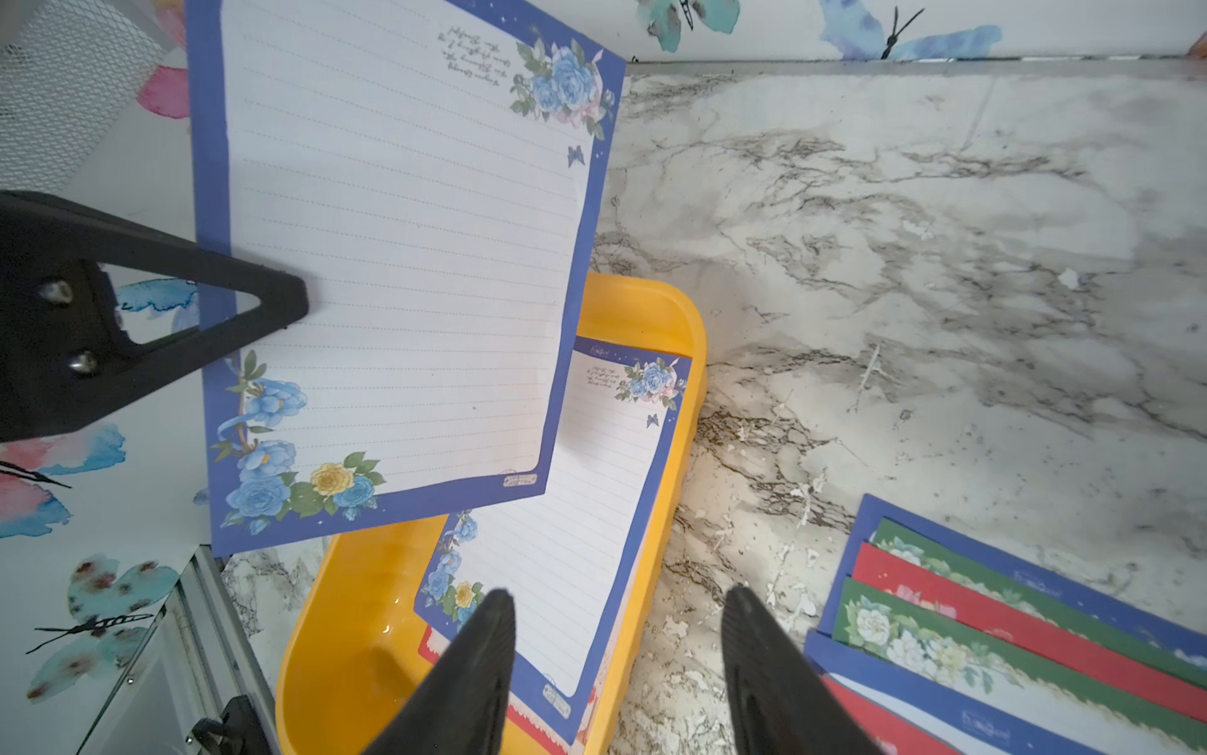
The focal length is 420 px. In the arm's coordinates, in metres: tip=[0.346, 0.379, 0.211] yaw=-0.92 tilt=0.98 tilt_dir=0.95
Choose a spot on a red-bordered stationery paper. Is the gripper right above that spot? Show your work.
Red-bordered stationery paper: at (886, 572)
Going straight down, the gripper lands at: (740, 602)
Offset right in the image ≈ 0.082 m
Offset up in the image ≈ 0.015 m
Image right, in the arm's axes = (cos(yaw), sin(yaw)) = (cos(-0.92), sin(-0.92)) = (0.606, -0.796)
Image up, in the arm's axes = (-sin(yaw), cos(yaw)) = (0.796, 0.606)
Move = offset right × image right + offset up × image up = 0.082 × (0.606, -0.796) + 0.015 × (0.796, 0.606) = (0.062, -0.056) m
Target = tip + move = (0.346, 0.379) + (0.062, -0.056) = (0.408, 0.323) m
Distance to move = √(0.062² + (-0.056)²) = 0.084 m
Lined up (within 0.02 m)? 0.084 ≥ 0.02, so no
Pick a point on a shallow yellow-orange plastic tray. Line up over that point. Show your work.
Shallow yellow-orange plastic tray: at (354, 667)
Going straight down, the gripper lands at: (740, 602)
Offset right in the image ≈ -0.297 m
Offset up in the image ≈ -0.045 m
Image right, in the arm's axes = (cos(yaw), sin(yaw)) = (cos(-0.92), sin(-0.92)) = (0.606, -0.796)
Image up, in the arm's axes = (-sin(yaw), cos(yaw)) = (0.796, 0.606)
Move = offset right × image right + offset up × image up = -0.297 × (0.606, -0.796) + (-0.045) × (0.796, 0.606) = (-0.216, 0.209) m
Target = tip + move = (0.346, 0.379) + (-0.216, 0.209) = (0.130, 0.588) m
Distance to move = √((-0.216)² + 0.209²) = 0.301 m
Already lined up (within 0.02 m)? 0.301 ≥ 0.02, so no
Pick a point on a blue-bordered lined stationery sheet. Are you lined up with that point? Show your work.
Blue-bordered lined stationery sheet: at (404, 129)
Going straight down, the gripper lands at: (740, 602)
Offset right in the image ≈ -0.065 m
Offset up in the image ≈ 0.144 m
Image right, in the arm's axes = (cos(yaw), sin(yaw)) = (cos(-0.92), sin(-0.92)) = (0.606, -0.796)
Image up, in the arm's axes = (-sin(yaw), cos(yaw)) = (0.796, 0.606)
Move = offset right × image right + offset up × image up = -0.065 × (0.606, -0.796) + 0.144 × (0.796, 0.606) = (0.075, 0.139) m
Target = tip + move = (0.346, 0.379) + (0.075, 0.139) = (0.421, 0.518) m
Distance to move = √(0.075² + 0.139²) = 0.158 m
Lined up (within 0.02 m)? 0.158 ≥ 0.02, so no
